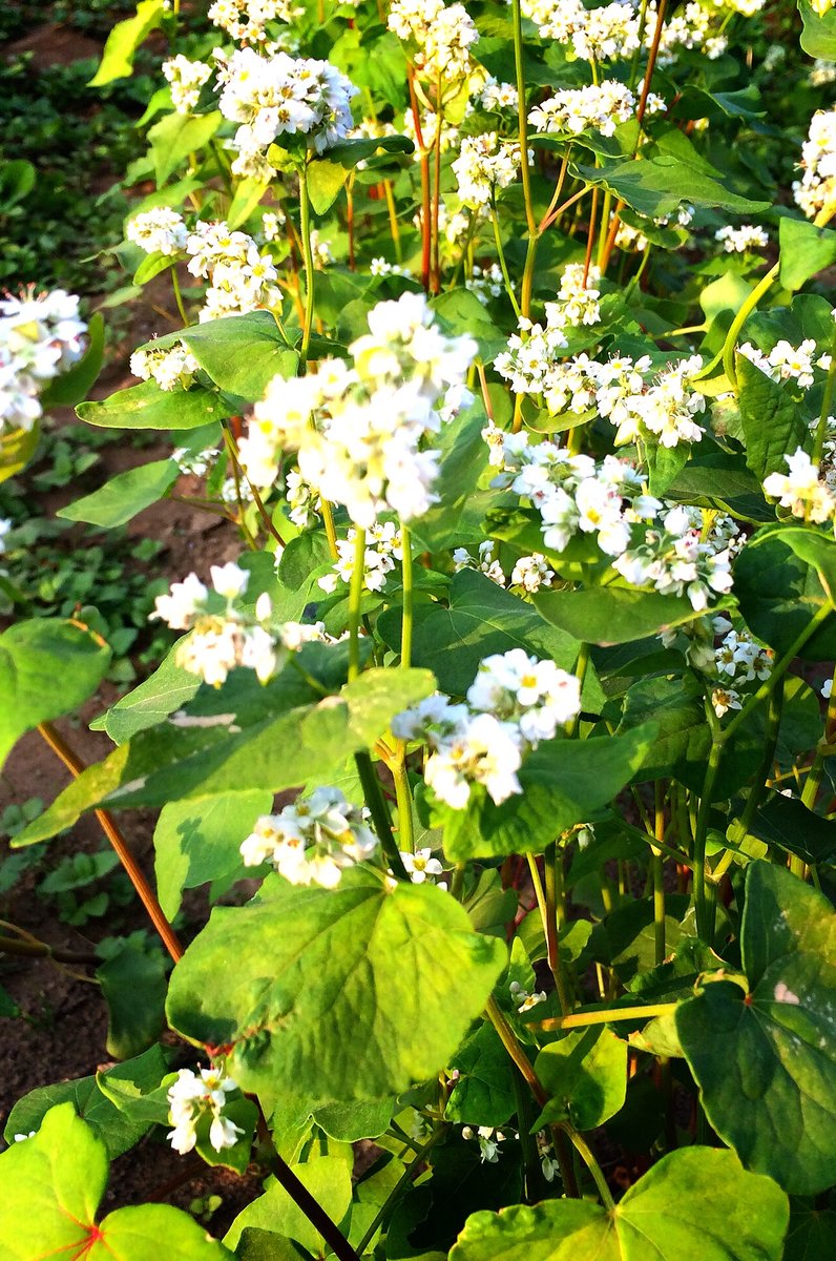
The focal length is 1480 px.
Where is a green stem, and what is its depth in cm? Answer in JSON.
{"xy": [307, 256], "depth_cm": 34.3}
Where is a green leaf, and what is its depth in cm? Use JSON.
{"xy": [334, 986], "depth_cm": 24.2}
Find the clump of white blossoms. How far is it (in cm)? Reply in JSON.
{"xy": [369, 415], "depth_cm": 22.1}
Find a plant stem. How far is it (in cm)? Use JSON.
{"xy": [117, 844], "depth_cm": 30.2}
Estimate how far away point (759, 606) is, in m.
0.283
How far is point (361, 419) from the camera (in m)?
0.220
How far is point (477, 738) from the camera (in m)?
0.232
